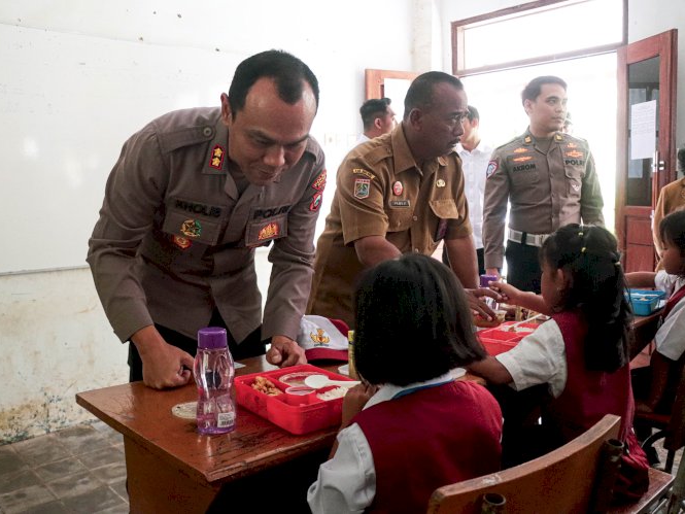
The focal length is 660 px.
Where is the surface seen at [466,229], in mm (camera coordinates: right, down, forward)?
(487, -110, 2608)

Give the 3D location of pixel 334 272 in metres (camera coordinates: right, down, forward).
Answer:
(-0.03, 0.06, 2.56)

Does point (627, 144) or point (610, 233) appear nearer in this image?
point (610, 233)

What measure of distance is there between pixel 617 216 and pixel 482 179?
1109 millimetres

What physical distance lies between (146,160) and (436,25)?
4874 mm

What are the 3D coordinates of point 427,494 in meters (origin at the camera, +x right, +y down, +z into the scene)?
(0.14, 0.39, 1.09)

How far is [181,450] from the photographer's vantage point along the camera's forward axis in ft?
3.90

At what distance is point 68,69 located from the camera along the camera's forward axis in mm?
3573

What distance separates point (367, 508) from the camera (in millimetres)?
1104

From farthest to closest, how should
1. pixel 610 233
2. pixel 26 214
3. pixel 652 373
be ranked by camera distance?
pixel 26 214, pixel 652 373, pixel 610 233

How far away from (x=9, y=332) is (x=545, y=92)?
3233 mm

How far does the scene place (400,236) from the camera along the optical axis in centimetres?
253

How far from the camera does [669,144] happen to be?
15.0 ft

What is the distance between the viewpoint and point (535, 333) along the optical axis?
5.53 ft

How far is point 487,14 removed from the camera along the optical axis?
5.69 metres

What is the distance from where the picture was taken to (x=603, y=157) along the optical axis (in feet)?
29.8

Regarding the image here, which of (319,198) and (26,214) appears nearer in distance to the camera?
(319,198)

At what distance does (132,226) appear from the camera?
1651 millimetres

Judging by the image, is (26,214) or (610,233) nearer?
(610,233)

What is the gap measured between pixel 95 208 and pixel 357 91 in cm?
247

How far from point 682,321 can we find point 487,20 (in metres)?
4.20

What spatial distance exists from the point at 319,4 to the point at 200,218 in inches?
144

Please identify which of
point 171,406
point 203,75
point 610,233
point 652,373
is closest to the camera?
point 171,406
